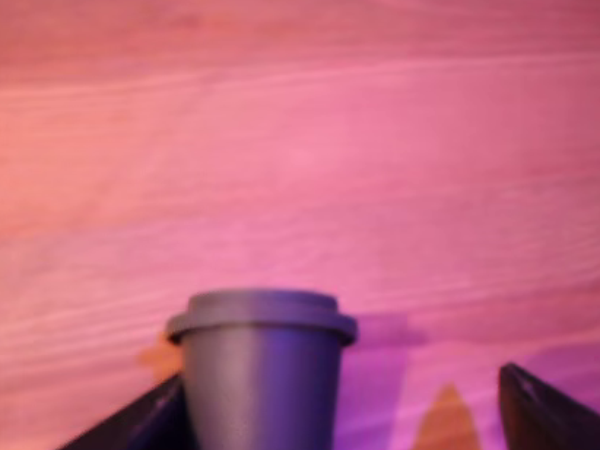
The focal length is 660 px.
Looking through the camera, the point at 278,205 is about 167 mm away.
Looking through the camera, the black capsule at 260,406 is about 112 mm away.
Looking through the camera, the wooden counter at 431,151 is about 183 mm away.
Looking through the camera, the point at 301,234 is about 163 mm away.
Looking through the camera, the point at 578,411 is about 103 mm away.
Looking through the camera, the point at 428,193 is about 175 mm away.
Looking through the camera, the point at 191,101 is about 182 mm away.
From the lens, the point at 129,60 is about 187 mm away.
